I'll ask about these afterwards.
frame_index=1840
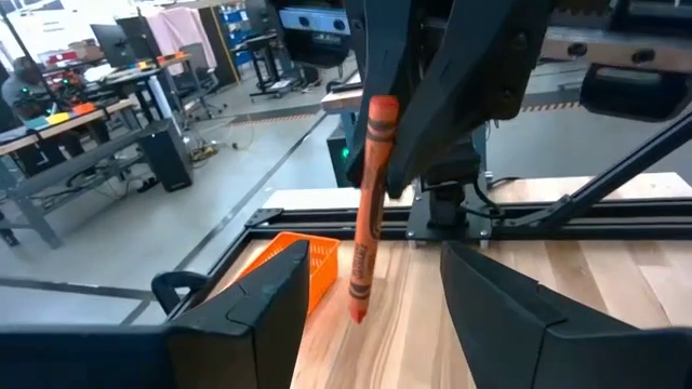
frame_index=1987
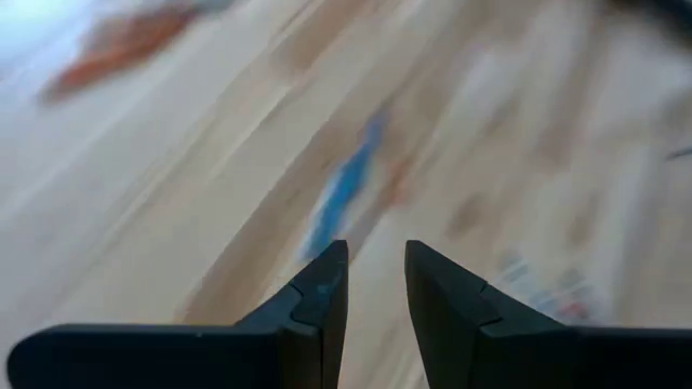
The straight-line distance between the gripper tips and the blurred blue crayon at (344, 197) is seven inches.
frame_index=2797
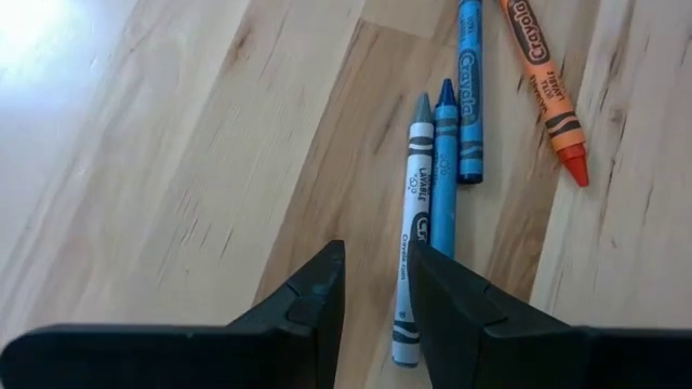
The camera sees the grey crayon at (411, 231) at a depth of five inches.
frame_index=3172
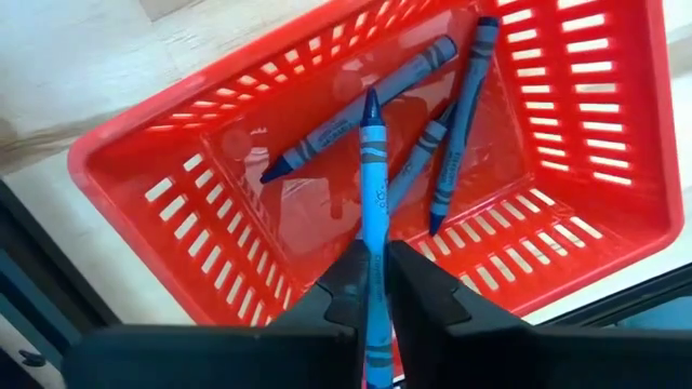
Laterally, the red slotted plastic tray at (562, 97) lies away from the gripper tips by three inches right.
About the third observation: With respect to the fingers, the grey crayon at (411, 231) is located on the right.
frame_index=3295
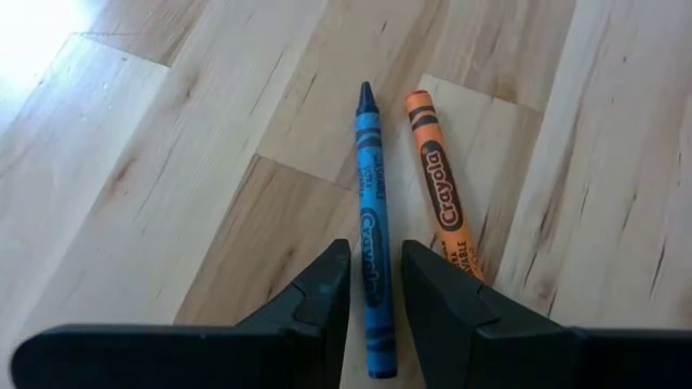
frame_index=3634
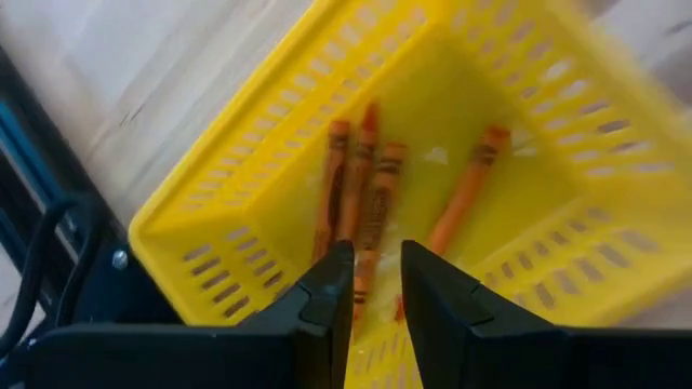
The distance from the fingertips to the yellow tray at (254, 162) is three inches.
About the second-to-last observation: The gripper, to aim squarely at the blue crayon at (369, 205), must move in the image up.
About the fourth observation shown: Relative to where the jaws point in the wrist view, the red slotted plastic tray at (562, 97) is two inches up.
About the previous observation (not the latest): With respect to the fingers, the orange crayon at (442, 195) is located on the right.
